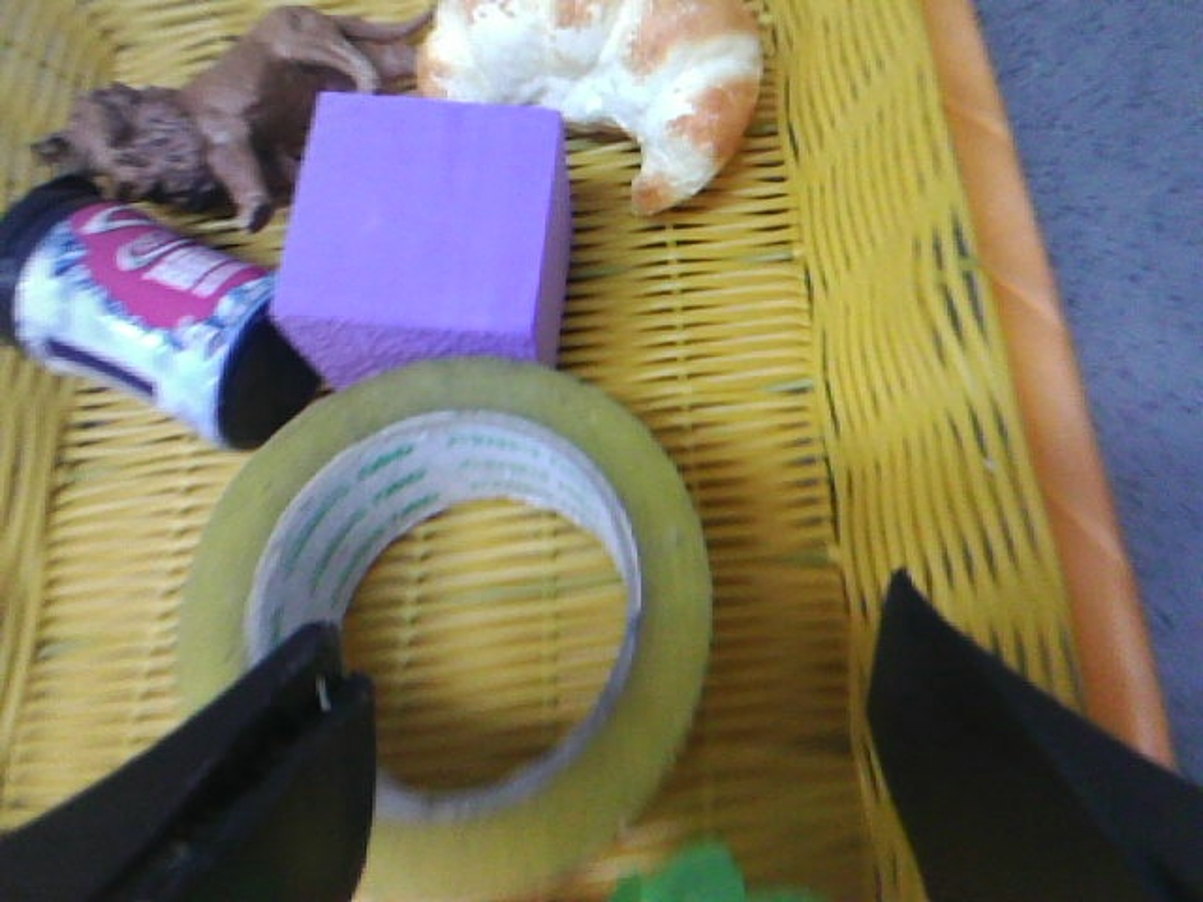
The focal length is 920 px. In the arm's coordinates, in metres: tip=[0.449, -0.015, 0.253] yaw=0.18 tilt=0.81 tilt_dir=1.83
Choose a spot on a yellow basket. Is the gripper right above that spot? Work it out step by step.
Yellow basket: at (833, 333)
Going straight down, the gripper lands at: (651, 754)
Error right in the picture ~ 0.053 m
Error up in the picture ~ 0.111 m
Picture right, in the arm's axes = (cos(yaw), sin(yaw)) = (cos(0.18), sin(0.18)) = (0.984, 0.179)
Picture up, in the arm's axes = (-sin(yaw), cos(yaw)) = (-0.179, 0.984)
Move = error right * picture right + error up * picture up = 0.053 * (0.984, 0.179) + 0.111 * (-0.179, 0.984) = (0.032, 0.119) m
Goal = tip + move = (0.449, -0.015) + (0.032, 0.119) = (0.481, 0.104) m
Length of the move = sqrt(0.032**2 + 0.119**2) = 0.123 m
Lined up (within 0.02 m)? 0.123 >= 0.02, so no
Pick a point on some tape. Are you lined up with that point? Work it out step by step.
Tape: at (433, 436)
Going straight down, the gripper lands at: (651, 754)
Error right in the picture ~ -0.049 m
Error up in the picture ~ 0.073 m
Picture right, in the arm's axes = (cos(yaw), sin(yaw)) = (cos(0.18), sin(0.18)) = (0.984, 0.179)
Picture up, in the arm's axes = (-sin(yaw), cos(yaw)) = (-0.179, 0.984)
Move = error right * picture right + error up * picture up = -0.049 * (0.984, 0.179) + 0.073 * (-0.179, 0.984) = (-0.061, 0.063) m
Goal = tip + move = (0.449, -0.015) + (-0.061, 0.063) = (0.388, 0.048) m
Length of the move = sqrt((-0.061)**2 + 0.063**2) = 0.088 m
Lined up (within 0.02 m)? 0.088 >= 0.02, so no
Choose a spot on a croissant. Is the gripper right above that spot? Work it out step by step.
Croissant: at (658, 70)
Going straight down, the gripper lands at: (651, 754)
Error right in the picture ~ 0.009 m
Error up in the picture ~ 0.180 m
Picture right, in the arm's axes = (cos(yaw), sin(yaw)) = (cos(0.18), sin(0.18)) = (0.984, 0.179)
Picture up, in the arm's axes = (-sin(yaw), cos(yaw)) = (-0.179, 0.984)
Move = error right * picture right + error up * picture up = 0.009 * (0.984, 0.179) + 0.180 * (-0.179, 0.984) = (-0.023, 0.179) m
Goal = tip + move = (0.449, -0.015) + (-0.023, 0.179) = (0.426, 0.164) m
Length of the move = sqrt((-0.023)**2 + 0.179**2) = 0.180 m
Lined up (within 0.02 m)? 0.180 >= 0.02, so no
